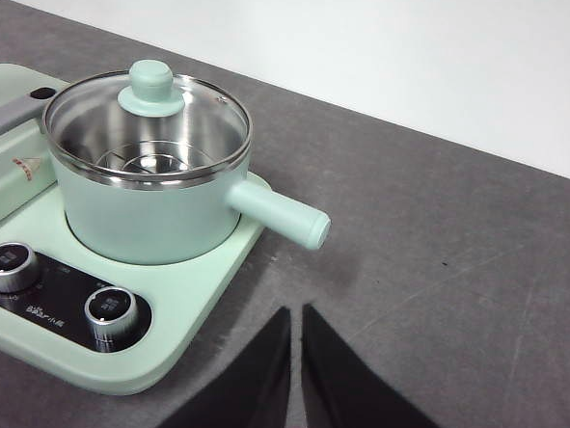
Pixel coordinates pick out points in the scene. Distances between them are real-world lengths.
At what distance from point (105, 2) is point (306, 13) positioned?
1.233 feet

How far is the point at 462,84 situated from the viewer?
0.66m

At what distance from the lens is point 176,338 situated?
0.31 metres

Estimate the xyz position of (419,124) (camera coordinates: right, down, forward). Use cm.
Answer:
(22.1, -14.7, 71.4)

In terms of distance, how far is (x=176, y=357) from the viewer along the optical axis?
0.31 meters

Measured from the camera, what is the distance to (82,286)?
325mm

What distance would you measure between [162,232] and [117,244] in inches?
1.50

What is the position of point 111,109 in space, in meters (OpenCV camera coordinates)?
(-0.153, -0.092, 0.388)

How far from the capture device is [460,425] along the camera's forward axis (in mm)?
351

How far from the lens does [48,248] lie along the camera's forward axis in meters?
0.35

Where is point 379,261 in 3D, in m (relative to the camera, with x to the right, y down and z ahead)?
(0.104, 0.052, 0.474)

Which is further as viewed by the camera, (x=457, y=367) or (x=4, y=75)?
(x=4, y=75)

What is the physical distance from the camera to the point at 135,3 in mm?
772

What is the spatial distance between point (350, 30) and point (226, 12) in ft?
0.69

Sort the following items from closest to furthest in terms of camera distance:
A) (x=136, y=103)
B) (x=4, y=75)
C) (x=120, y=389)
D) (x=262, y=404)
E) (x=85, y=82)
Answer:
(x=262, y=404)
(x=120, y=389)
(x=136, y=103)
(x=85, y=82)
(x=4, y=75)

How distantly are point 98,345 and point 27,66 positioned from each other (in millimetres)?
556

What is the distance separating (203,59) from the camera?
785 millimetres

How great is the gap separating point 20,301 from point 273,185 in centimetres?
30.7

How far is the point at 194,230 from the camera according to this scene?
0.34 meters

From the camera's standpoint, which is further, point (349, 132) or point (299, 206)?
point (349, 132)

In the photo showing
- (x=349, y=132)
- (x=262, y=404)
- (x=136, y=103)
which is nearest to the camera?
(x=262, y=404)

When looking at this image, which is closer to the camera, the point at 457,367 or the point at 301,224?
the point at 301,224

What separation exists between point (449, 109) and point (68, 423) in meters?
0.64
